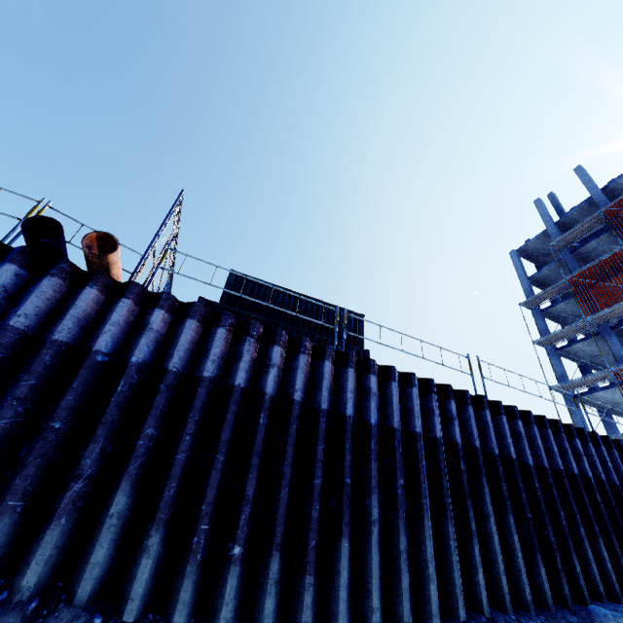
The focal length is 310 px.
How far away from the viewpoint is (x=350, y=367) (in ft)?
19.5

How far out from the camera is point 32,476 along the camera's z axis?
3428mm

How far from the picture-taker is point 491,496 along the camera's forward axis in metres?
6.00

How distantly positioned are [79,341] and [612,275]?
3044 cm

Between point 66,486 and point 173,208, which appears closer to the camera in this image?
point 66,486

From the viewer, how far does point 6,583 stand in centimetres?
306

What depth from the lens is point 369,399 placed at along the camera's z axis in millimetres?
5797

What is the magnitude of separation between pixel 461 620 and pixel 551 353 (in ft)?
92.0

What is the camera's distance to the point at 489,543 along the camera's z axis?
5395 millimetres

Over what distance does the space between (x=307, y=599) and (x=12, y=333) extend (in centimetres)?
502

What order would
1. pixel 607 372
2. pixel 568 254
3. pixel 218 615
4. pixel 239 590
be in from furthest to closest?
pixel 568 254, pixel 607 372, pixel 239 590, pixel 218 615

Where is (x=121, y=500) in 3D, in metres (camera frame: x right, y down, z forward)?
(-2.21, 2.20, 3.62)

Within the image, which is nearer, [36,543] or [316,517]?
[36,543]

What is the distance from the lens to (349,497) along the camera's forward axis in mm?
4742

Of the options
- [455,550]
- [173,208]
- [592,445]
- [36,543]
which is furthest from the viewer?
[592,445]

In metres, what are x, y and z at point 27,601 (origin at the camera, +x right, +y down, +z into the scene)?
(-2.72, 2.77, 2.98)

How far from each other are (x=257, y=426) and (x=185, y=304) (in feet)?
7.81

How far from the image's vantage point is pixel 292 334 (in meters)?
10.3

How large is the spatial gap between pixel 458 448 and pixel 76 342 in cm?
678

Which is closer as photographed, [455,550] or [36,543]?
[36,543]

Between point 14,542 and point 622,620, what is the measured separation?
28.1ft

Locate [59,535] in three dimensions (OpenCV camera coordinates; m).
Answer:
(-2.66, 2.37, 3.29)

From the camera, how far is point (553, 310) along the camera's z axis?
2786cm
